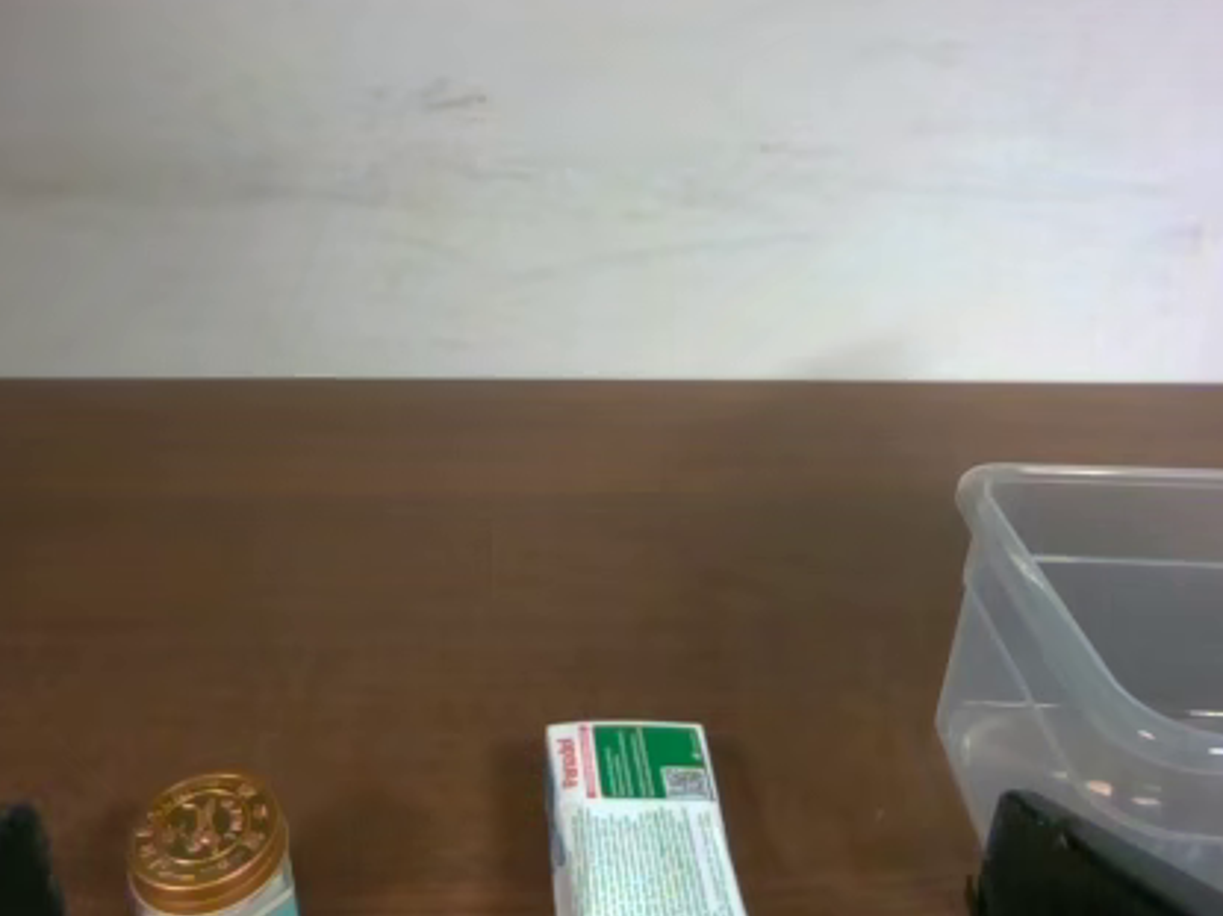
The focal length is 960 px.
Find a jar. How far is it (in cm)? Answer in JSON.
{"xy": [213, 882], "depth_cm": 23.7}
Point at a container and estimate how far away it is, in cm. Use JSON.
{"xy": [1209, 673], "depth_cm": 34.2}
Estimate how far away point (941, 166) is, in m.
0.563
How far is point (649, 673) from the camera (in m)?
0.380
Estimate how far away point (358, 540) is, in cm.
46.2
